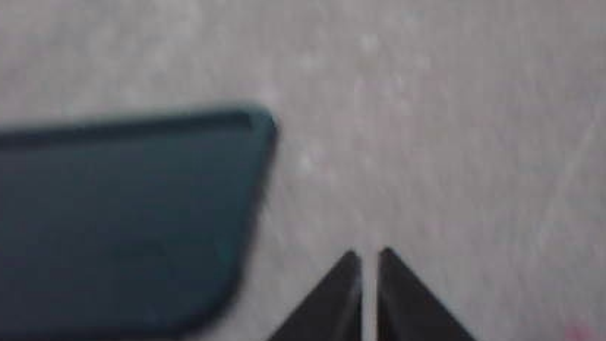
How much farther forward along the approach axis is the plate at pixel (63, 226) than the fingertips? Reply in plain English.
18.9 cm or so.
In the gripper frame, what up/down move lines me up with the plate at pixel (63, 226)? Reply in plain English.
You'd move 10.3 cm down.
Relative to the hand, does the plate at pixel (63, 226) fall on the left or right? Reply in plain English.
I'm going with left.
